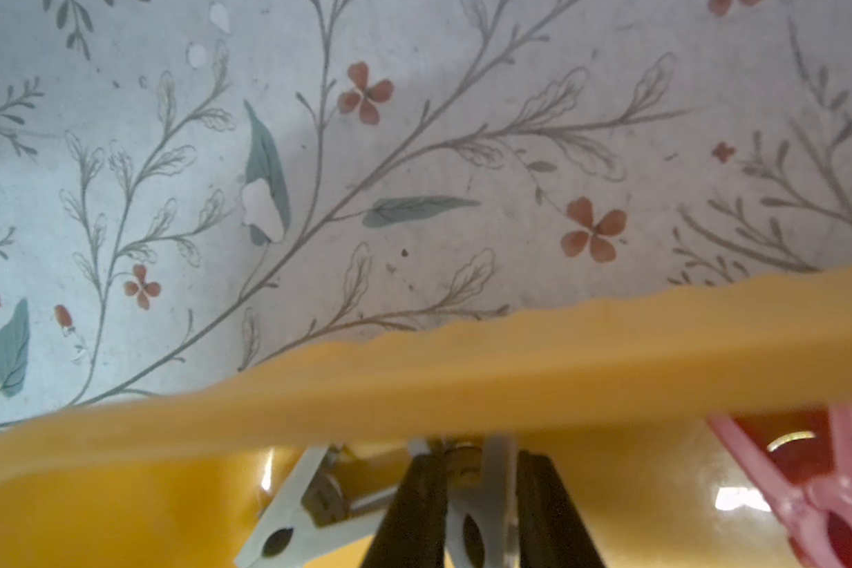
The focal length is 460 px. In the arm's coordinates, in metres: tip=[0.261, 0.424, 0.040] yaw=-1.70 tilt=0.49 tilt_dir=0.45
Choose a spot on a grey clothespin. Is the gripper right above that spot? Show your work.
Grey clothespin: at (486, 533)
Where the gripper would land: (484, 482)
Offset right in the picture ≈ 0.001 m
Offset up in the picture ≈ -0.010 m
Picture right, in the arm's axes = (cos(yaw), sin(yaw)) = (cos(-1.70), sin(-1.70)) = (-0.129, -0.992)
Picture up, in the arm's axes = (-sin(yaw), cos(yaw)) = (0.992, -0.129)
Move = offset right · picture right + offset up · picture up = 0.001 · (-0.129, -0.992) + (-0.010) · (0.992, -0.129) = (-0.010, 0.000) m
Goal = tip + move = (0.261, 0.424) + (-0.010, 0.000) = (0.251, 0.424) m
Length of the move = √((-0.010)² + 0.000²) = 0.010 m
Lined up (within 0.02 m)? 0.010 < 0.02, so yes
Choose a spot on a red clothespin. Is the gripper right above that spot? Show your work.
Red clothespin: at (827, 504)
Where the gripper would land: (484, 482)
Offset right in the picture ≈ 0.063 m
Offset up in the picture ≈ 0.003 m
Picture right, in the arm's axes = (cos(yaw), sin(yaw)) = (cos(-1.70), sin(-1.70)) = (-0.129, -0.992)
Picture up, in the arm's axes = (-sin(yaw), cos(yaw)) = (0.992, -0.129)
Move = offset right · picture right + offset up · picture up = 0.063 · (-0.129, -0.992) + 0.003 · (0.992, -0.129) = (-0.005, -0.063) m
Goal = tip + move = (0.261, 0.424) + (-0.005, -0.063) = (0.256, 0.361) m
Length of the move = √((-0.005)² + (-0.063)²) = 0.063 m
Lined up (within 0.02 m)? 0.063 ≥ 0.02, so no
